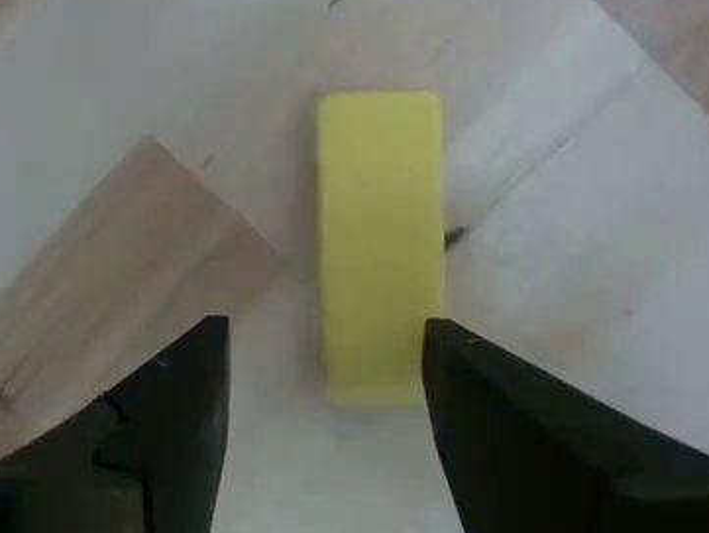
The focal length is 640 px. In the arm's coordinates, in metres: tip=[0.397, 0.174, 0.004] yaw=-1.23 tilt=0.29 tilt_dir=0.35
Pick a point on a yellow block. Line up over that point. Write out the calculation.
Yellow block: at (381, 231)
Where the gripper would land: (326, 336)
Gap right in the image ~ 0.009 m
Gap up in the image ~ 0.019 m
Image right, in the arm's axes = (cos(yaw), sin(yaw)) = (cos(-1.23), sin(-1.23)) = (0.334, -0.942)
Image up, in the arm's axes = (-sin(yaw), cos(yaw)) = (0.942, 0.334)
Move = gap right * image right + gap up * image up = 0.009 * (0.334, -0.942) + 0.019 * (0.942, 0.334) = (0.021, -0.002) m
Goal = tip + move = (0.397, 0.174) + (0.021, -0.002) = (0.418, 0.172) m
Length of the move = sqrt(0.021**2 + (-0.002)**2) = 0.021 m
Already lined up (within 0.02 m)? 0.021 >= 0.02, so no
